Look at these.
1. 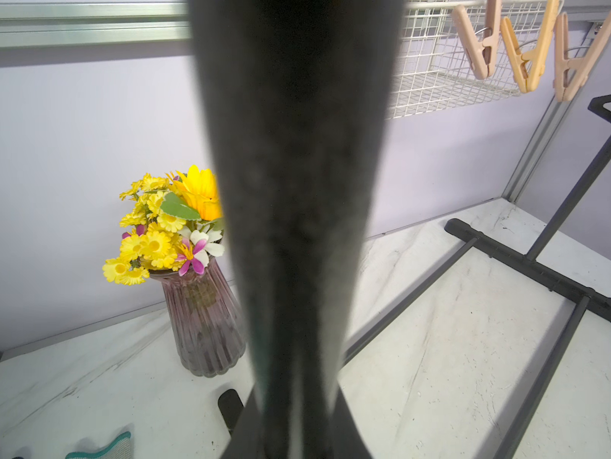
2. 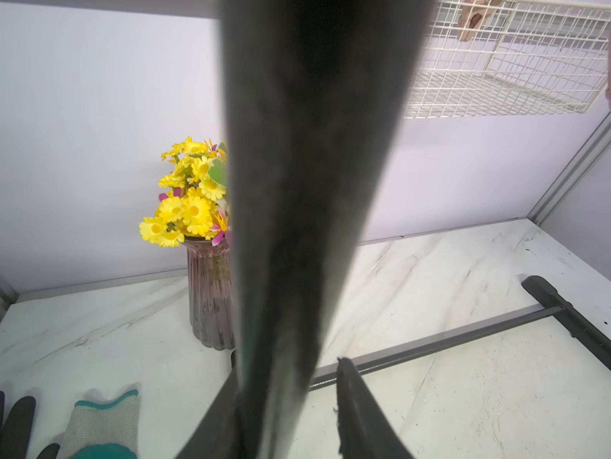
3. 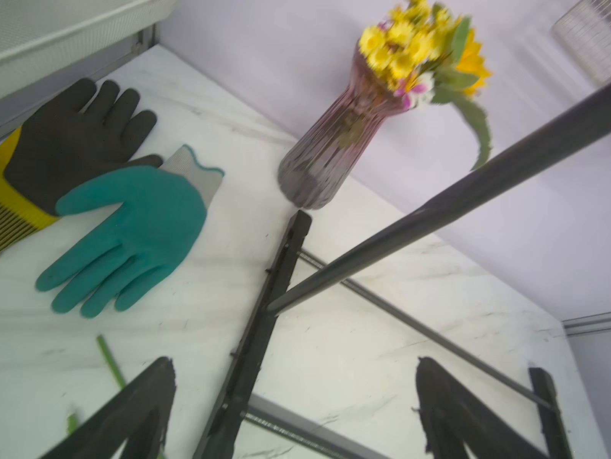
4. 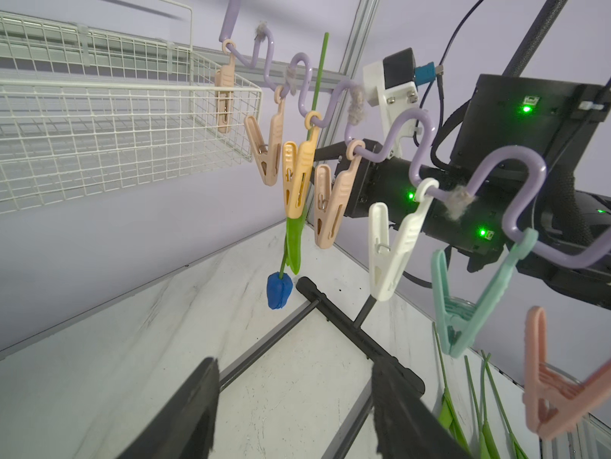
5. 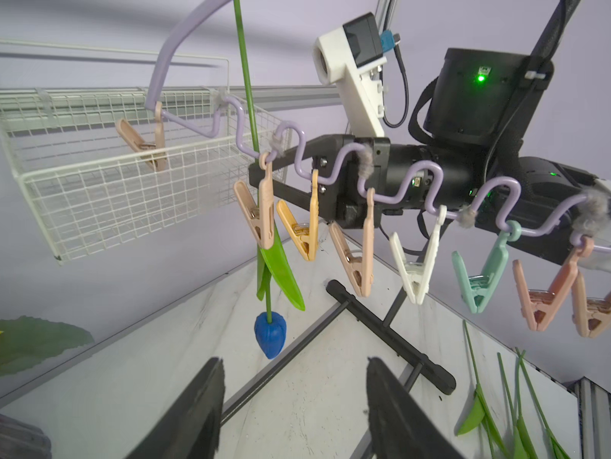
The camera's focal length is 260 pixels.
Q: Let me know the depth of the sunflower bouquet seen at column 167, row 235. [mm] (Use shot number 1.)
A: 214 mm
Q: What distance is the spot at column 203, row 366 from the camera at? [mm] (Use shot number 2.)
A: 356 mm
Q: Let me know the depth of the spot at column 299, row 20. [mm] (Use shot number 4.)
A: 480 mm
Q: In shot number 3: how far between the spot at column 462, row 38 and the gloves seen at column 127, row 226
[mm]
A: 349 mm
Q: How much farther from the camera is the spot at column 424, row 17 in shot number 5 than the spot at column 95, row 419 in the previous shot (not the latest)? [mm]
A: 232 mm
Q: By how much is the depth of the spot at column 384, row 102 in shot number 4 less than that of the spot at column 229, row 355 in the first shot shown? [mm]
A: 131 mm
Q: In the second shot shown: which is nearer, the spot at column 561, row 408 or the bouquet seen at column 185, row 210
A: the bouquet seen at column 185, row 210
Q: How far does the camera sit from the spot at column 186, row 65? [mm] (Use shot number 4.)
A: 340 mm
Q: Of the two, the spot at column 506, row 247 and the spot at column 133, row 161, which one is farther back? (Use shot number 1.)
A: the spot at column 506, row 247
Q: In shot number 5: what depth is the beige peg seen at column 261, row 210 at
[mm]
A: 213 mm
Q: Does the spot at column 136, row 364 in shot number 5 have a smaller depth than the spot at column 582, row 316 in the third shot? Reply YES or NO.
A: YES
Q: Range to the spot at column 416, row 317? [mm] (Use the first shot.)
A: 449 mm
